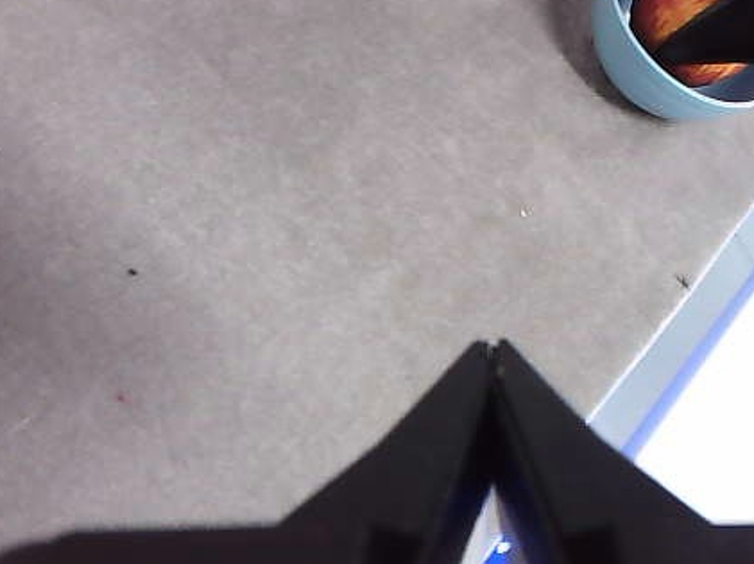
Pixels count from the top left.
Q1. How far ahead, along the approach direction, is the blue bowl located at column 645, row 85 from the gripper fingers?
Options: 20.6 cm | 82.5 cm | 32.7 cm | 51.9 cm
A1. 32.7 cm

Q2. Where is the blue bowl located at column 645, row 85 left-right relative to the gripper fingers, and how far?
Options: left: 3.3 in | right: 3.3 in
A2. right: 3.3 in

